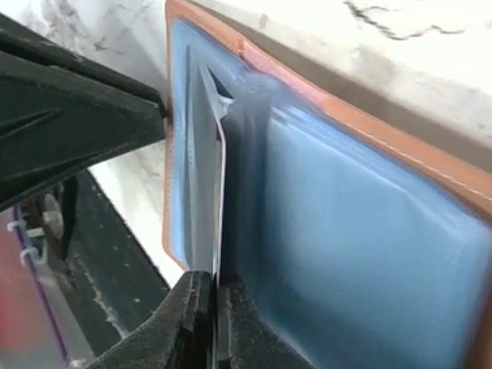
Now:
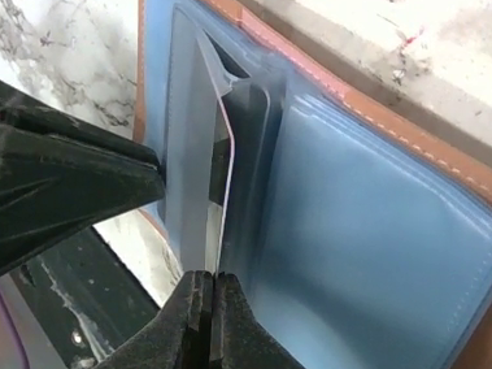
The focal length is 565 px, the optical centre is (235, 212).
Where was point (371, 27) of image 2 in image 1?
out of view
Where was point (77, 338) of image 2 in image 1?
hidden
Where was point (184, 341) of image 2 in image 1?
on the gripper
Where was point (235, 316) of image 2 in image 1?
on the gripper
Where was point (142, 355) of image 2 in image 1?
on the gripper
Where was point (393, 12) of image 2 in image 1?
out of view
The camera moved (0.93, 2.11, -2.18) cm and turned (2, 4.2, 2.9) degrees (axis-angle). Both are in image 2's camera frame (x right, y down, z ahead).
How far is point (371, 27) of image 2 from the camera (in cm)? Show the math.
In image 1: out of view, so can't triangulate
Estimated depth ≈ 13.1 cm
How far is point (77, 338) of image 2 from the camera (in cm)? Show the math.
In image 1: hidden, so can't triangulate
Estimated depth ≈ 33.1 cm
